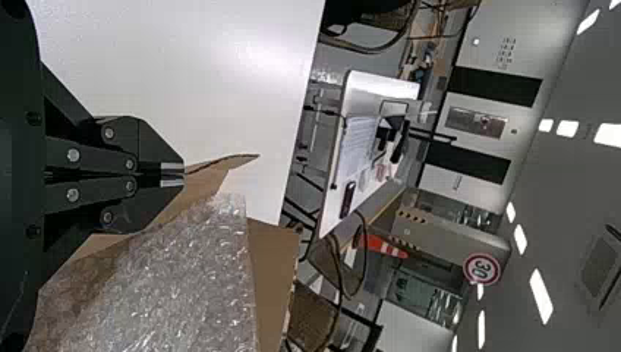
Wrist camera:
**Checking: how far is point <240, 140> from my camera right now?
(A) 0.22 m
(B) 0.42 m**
B

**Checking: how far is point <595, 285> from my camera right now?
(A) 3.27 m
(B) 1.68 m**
A

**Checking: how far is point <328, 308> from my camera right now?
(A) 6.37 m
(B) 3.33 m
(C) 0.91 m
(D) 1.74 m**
D

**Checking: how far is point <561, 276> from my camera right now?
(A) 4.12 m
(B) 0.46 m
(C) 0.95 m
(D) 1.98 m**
A

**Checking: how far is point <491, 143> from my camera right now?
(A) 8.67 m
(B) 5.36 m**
A

